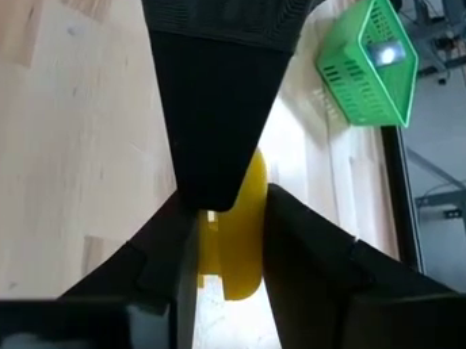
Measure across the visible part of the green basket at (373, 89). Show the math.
Real size ≈ 14.2 cm
Edge pixels: (342, 13), (404, 126)
Size in pixels = √((404 − 342)² + (126 − 13)²) = 129 px
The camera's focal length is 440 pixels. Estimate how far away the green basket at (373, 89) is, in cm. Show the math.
Depth = focal length × real size ÷ size in pixels = 440 × 14.2 ÷ 129 = 48.4 cm
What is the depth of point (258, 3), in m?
0.072
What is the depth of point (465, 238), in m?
3.060
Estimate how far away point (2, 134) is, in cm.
20.8
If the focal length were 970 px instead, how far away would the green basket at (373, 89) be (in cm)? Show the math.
Depth = focal length × real size ÷ size in pixels = 970 × 14.2 ÷ 129 = 106.8 cm
